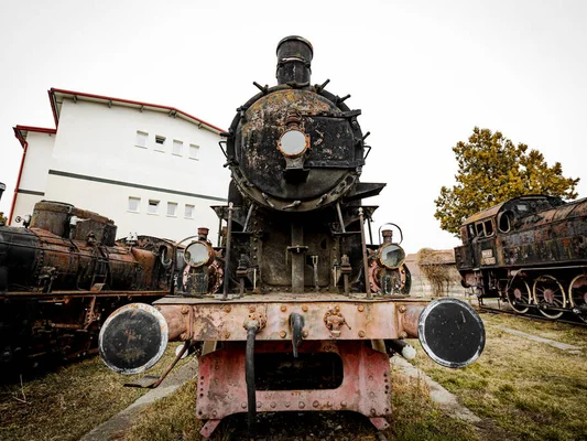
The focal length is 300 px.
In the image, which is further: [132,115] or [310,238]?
[132,115]

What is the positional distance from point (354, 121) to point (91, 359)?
570cm

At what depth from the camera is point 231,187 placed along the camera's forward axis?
370 cm

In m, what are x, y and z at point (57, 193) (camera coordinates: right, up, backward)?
(-10.70, 1.23, -13.90)

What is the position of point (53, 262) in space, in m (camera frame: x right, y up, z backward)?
(-3.65, -0.65, -4.66)

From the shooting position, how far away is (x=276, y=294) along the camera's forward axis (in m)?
2.65

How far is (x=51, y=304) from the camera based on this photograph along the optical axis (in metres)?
4.63

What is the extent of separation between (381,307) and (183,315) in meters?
1.25

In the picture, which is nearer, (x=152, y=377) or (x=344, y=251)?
(x=152, y=377)

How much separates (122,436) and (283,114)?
3197mm

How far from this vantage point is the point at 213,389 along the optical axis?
7.14 feet

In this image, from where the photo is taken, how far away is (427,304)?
1.70 metres

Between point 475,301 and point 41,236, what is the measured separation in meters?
15.1

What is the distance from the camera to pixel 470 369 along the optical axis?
3988mm

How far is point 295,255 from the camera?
9.61ft

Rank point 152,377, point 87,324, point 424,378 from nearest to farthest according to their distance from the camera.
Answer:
point 152,377, point 424,378, point 87,324

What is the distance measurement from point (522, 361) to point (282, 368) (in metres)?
3.92

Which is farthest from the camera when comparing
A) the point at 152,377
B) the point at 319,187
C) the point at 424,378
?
the point at 424,378

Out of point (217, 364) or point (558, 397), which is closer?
point (217, 364)

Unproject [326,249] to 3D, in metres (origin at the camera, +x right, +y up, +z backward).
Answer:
(0.36, -0.31, -3.17)

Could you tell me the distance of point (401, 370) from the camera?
3.92 metres

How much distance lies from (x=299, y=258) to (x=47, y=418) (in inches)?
112

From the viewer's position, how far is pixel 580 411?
269 centimetres
